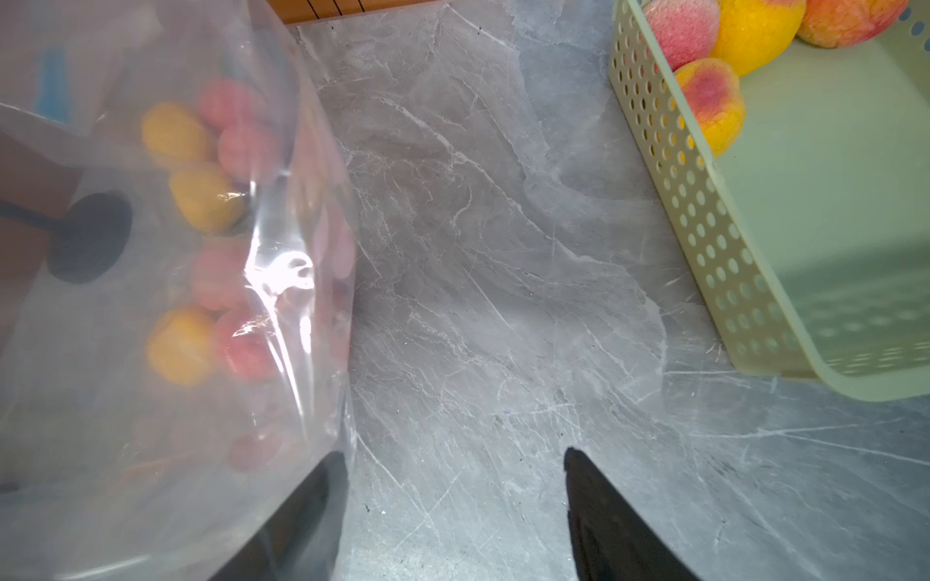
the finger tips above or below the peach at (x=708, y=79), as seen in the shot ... below
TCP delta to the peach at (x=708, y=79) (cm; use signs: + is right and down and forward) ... [17.1, -10.5, 19.5]
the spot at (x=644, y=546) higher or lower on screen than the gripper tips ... lower
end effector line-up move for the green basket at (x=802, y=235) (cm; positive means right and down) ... [25.0, -1.2]
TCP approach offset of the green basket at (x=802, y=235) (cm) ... 16.5
